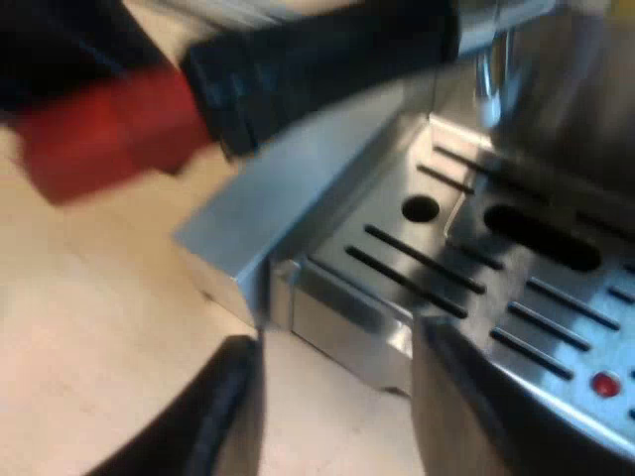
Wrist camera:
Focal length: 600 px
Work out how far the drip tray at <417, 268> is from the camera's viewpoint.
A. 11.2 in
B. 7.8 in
A. 11.2 in
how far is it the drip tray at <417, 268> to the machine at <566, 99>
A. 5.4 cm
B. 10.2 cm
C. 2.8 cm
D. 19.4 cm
B. 10.2 cm
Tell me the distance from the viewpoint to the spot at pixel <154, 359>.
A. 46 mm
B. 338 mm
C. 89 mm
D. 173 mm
B. 338 mm
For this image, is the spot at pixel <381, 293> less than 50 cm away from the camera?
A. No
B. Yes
B. Yes
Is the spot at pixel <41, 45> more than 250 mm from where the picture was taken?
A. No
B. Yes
A. No
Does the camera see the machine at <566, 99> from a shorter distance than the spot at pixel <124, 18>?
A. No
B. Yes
A. No
